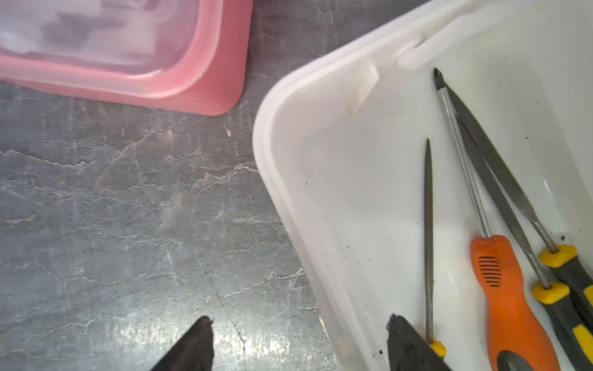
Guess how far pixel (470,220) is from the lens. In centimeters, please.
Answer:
Approximately 16.3 centimeters.
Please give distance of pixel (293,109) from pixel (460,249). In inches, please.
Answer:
That's roughly 5.4 inches.
